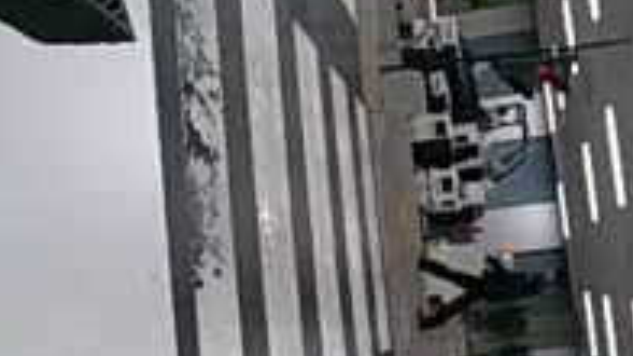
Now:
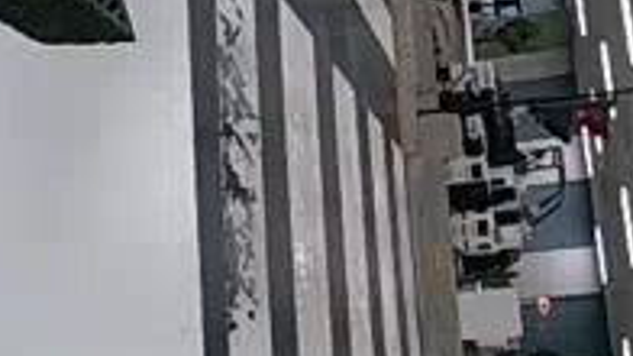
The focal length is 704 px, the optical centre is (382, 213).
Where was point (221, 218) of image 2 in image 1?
[184, 176]
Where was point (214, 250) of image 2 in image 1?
[179, 208]
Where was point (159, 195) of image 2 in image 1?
[123, 146]
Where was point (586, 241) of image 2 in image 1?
[548, 196]
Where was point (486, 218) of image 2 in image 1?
[449, 175]
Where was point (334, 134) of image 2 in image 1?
[296, 91]
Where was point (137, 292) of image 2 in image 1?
[104, 241]
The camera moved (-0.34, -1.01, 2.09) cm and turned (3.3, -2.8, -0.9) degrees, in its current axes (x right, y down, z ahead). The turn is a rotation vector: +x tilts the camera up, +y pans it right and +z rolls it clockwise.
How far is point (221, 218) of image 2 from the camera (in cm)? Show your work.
Match in image 1: (184, 176)
Lens distortion: small
Corrected for the turn = (184, 176) rotated by (-3.3, 2.8, 0.9) degrees = (221, 214)
Shift in y = 214 - 218 = -4 px, too small to triangulate
Estimated depth: about 250.9 cm
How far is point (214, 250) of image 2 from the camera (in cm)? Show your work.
Match in image 1: (179, 208)
Lens distortion: small
Corrected for the turn = (179, 208) rotated by (-3.3, 2.8, 0.9) degrees = (215, 246)
Shift in y = 246 - 250 = -4 px, too small to triangulate
Estimated depth: about 242.0 cm
